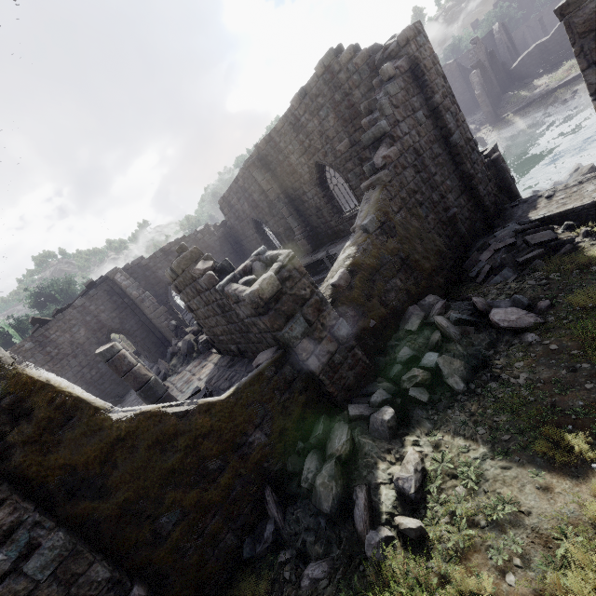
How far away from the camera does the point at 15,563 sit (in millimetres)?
3734

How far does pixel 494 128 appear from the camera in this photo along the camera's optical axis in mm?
32438

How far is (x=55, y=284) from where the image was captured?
133 feet

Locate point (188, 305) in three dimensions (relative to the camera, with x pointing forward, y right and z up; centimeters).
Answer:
(1087, -399, -29)

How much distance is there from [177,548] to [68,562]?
154 cm

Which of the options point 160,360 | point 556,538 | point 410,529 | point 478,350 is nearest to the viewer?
point 556,538

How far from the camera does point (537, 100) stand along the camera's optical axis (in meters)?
29.6

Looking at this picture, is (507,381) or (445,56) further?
(445,56)

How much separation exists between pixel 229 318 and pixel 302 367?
3.26 meters

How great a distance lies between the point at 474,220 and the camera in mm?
11242

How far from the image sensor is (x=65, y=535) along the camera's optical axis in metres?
3.99

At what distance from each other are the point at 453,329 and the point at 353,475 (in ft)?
12.9

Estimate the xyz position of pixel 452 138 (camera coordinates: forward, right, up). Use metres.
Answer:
(10.49, 5.43, 5.62)

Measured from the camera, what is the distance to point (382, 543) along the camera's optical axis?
4188 mm

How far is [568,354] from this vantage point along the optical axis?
5328mm

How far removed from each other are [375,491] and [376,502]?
6.6 inches

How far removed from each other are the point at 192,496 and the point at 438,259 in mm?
9025

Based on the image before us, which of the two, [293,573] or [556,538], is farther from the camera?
[293,573]

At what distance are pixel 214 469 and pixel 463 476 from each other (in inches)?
161

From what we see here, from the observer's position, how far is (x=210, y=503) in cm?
521

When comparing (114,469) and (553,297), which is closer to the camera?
(114,469)

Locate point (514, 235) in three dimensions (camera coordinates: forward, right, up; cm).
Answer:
(957, 695, 202)

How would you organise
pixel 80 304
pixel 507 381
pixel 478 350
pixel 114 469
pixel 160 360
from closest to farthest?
1. pixel 114 469
2. pixel 507 381
3. pixel 478 350
4. pixel 160 360
5. pixel 80 304
